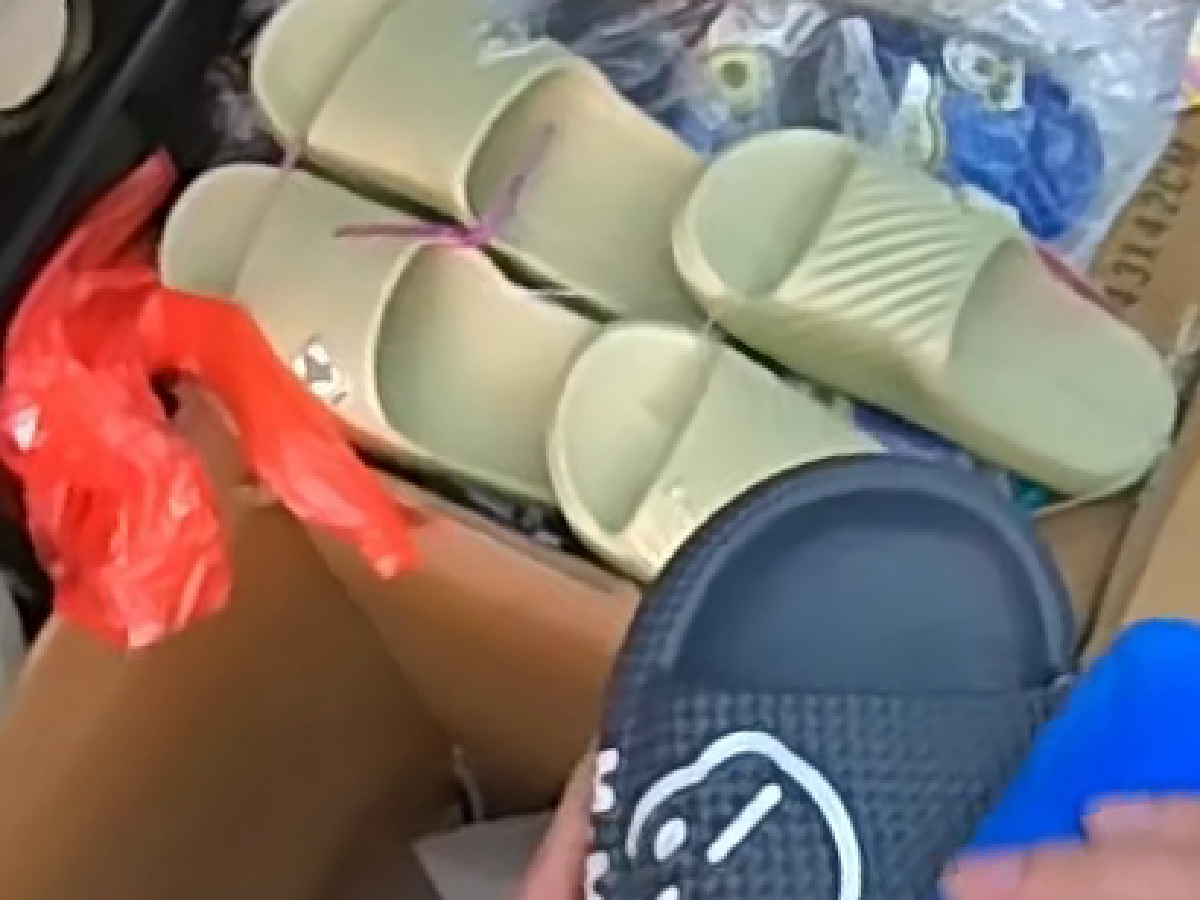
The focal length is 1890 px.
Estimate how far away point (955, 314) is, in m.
0.771
